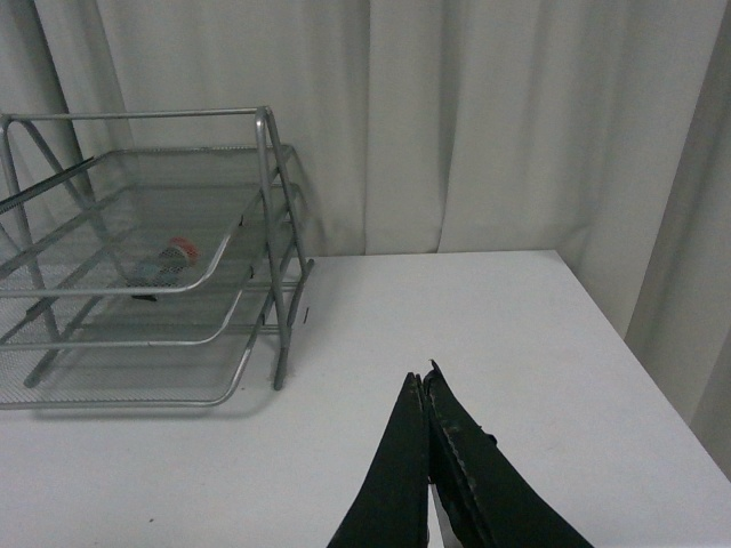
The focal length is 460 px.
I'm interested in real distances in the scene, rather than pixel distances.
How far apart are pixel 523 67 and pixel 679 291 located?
402mm

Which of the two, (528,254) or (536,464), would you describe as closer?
(536,464)

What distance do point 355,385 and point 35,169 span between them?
20.58 inches

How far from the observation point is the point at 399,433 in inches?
3.07

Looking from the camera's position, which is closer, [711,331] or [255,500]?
[255,500]

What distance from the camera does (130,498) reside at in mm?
382

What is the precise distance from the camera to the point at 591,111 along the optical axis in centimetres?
59.2

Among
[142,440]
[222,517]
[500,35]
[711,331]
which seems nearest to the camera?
[222,517]

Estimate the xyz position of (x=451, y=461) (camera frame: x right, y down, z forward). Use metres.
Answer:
(0.014, 0.029, 0.072)

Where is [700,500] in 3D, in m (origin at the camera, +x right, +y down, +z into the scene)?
(0.272, 0.180, 0.366)

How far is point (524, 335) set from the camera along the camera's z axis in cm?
55.0

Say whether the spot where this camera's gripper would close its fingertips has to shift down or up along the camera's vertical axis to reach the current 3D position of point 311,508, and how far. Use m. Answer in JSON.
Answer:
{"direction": "down", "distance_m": 0.164}

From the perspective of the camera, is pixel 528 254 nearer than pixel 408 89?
No

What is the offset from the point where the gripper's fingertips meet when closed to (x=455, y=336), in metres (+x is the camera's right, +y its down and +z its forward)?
(0.100, 0.046, 0.450)

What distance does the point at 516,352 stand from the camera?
0.525 metres

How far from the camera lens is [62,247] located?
0.502 meters

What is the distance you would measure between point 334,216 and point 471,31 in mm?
301

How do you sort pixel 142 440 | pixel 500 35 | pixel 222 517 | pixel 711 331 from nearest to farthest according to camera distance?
pixel 222 517, pixel 142 440, pixel 500 35, pixel 711 331

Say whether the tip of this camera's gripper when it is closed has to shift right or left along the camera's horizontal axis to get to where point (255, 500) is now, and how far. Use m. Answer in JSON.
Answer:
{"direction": "left", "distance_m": 0.100}

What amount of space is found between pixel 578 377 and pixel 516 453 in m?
0.133

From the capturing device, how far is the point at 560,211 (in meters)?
0.677

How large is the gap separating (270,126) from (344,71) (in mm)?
149

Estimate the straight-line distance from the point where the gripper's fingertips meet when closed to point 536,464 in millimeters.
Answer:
359

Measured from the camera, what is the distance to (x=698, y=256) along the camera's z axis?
62.8 cm

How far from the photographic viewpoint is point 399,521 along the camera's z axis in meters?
0.061

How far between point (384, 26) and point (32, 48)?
419mm

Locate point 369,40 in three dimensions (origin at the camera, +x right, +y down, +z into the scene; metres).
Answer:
(0.004, -0.290, 0.548)
